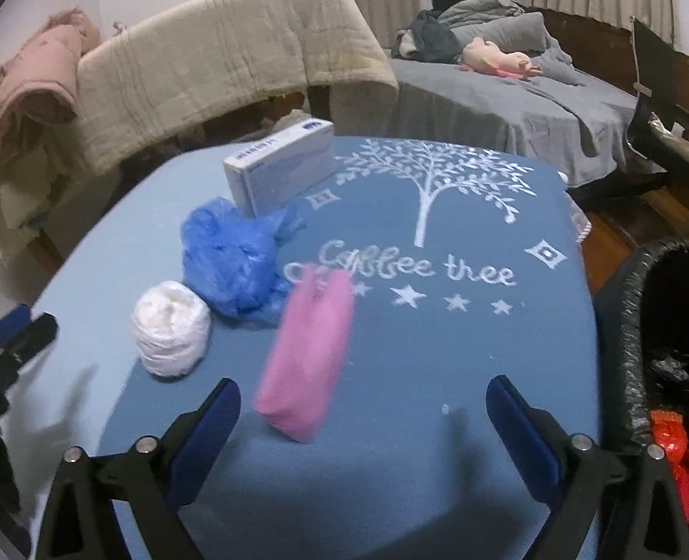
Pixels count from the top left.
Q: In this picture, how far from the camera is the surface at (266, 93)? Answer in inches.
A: It's roughly 20.4 inches from the lens.
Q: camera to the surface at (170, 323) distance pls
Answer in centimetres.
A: That's 15.0 centimetres.
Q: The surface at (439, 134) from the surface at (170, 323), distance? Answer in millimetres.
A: That's roughly 916 millimetres.
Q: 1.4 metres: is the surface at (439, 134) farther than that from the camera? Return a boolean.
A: False
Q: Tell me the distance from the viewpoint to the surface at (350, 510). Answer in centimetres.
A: Depth: 10.4 centimetres.
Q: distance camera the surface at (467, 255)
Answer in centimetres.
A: That's 19.4 centimetres.
